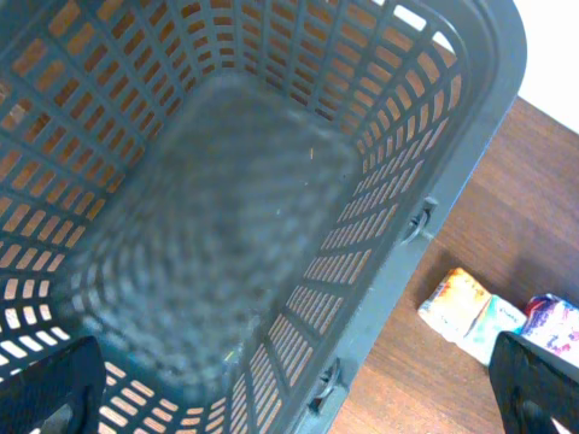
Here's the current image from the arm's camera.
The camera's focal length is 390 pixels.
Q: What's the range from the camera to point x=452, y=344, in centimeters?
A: Approx. 47.9 cm.
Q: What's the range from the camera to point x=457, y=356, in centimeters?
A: Approx. 47.7 cm.
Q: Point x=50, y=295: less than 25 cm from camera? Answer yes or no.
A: No.
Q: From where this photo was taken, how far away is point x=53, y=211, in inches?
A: Approx. 14.8 in.
